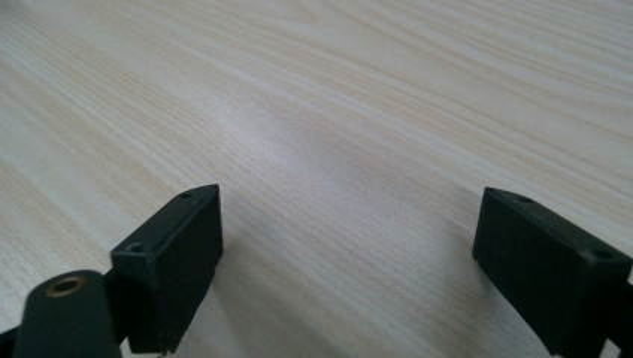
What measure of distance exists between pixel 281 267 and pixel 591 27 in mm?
183

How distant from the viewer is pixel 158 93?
0.135 m

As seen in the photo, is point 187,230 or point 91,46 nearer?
point 187,230

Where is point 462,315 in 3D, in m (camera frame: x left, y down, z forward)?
(-0.043, 0.040, 0.095)

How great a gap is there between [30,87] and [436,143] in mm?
170

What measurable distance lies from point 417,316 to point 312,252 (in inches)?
1.42

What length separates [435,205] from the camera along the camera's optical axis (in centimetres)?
11.2

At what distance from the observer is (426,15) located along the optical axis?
0.525ft

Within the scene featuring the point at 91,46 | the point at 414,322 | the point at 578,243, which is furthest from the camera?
the point at 91,46

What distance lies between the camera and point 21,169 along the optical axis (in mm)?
118

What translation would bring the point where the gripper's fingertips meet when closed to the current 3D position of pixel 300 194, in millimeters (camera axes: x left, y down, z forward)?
(14, -1, 1)

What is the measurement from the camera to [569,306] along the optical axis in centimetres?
6.0

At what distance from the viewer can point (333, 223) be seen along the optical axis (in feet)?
0.356

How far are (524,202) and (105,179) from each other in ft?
0.432

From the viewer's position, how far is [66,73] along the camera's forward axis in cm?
14.1

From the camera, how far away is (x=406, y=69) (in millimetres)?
142

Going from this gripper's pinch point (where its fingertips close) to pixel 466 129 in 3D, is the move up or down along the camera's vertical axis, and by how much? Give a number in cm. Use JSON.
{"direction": "up", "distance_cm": 2.6}

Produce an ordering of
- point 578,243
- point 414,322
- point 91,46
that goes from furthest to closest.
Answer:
1. point 91,46
2. point 414,322
3. point 578,243

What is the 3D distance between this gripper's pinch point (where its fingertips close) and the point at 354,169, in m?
0.013

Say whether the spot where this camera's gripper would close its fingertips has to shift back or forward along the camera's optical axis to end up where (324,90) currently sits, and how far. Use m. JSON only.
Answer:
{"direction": "forward", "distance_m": 0.024}

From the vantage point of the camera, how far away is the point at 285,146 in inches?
4.84

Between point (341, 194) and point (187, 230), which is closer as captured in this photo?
point (187, 230)

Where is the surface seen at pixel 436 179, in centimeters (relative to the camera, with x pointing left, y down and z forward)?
(-4.3, 0.0, 11.6)

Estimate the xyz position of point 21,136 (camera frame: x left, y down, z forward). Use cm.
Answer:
(11.4, -1.6, 12.5)

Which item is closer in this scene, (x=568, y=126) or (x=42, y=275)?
(x=42, y=275)

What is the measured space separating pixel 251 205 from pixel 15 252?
0.076 metres

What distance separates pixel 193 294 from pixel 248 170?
5.4cm
